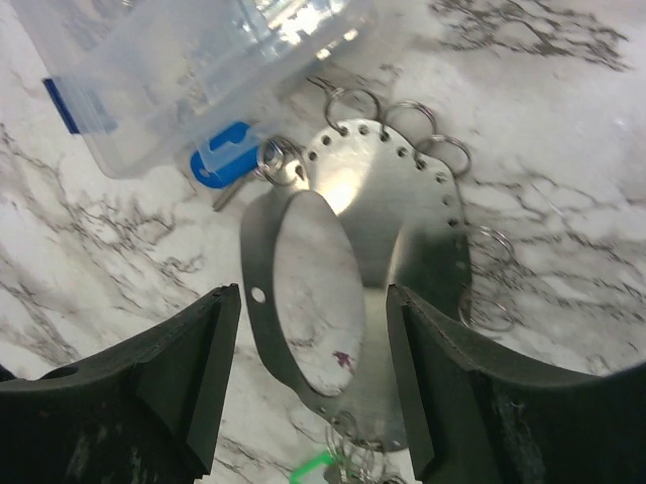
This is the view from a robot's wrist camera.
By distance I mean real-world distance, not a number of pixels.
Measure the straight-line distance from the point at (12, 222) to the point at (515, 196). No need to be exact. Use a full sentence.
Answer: Between the point at (12, 222) and the point at (515, 196), the distance is 329 millimeters.
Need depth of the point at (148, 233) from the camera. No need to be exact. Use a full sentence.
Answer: The z-distance from the camera to the point at (148, 233) is 236 millimeters.
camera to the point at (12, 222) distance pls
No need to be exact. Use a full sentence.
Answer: The picture puts the point at (12, 222) at a depth of 284 millimeters.
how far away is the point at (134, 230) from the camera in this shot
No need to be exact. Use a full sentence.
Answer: The estimated depth of the point at (134, 230) from the camera is 240 millimeters.
